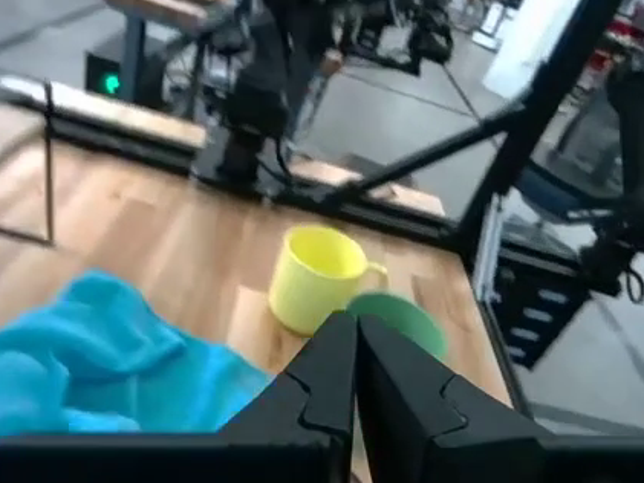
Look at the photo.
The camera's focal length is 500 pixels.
* **nearest to tool tip (the blue cloth at pixel (87,369) vs the mug at pixel (311,245)):** blue cloth
